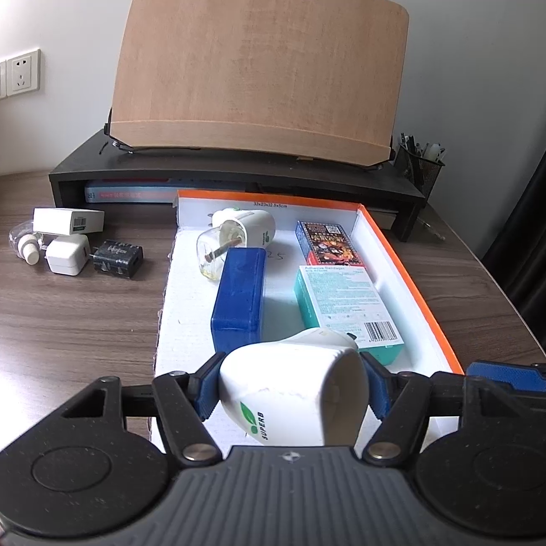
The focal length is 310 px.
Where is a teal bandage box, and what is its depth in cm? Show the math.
Location: (347, 307)
Endpoints: (295, 279), (396, 327)
Apparent size = sqrt((396 - 295)**2 + (327 - 279)**2) = 112 px
Real size ~ 10.1 cm
Depth = focal length * real size / apparent size = 310 * 10.1 / 112 = 28.0 cm
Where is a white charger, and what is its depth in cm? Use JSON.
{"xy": [67, 254], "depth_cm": 25.3}
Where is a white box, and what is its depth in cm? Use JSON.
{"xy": [69, 221], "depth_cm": 25.2}
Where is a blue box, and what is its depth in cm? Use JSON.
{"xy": [238, 294], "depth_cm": 21.1}
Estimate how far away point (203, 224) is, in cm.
35.6
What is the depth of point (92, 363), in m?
0.208
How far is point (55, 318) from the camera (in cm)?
22.6
